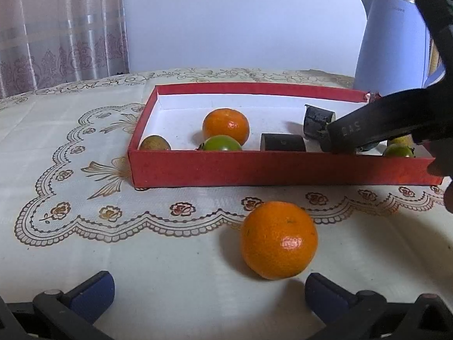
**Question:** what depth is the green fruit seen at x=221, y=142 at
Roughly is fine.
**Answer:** 22cm.

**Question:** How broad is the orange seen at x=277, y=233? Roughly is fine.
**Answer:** Close to 4cm.

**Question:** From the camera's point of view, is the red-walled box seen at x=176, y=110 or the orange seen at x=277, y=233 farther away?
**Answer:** The farther one is the red-walled box.

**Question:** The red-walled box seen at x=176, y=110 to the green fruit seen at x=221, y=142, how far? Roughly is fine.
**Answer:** ~16cm

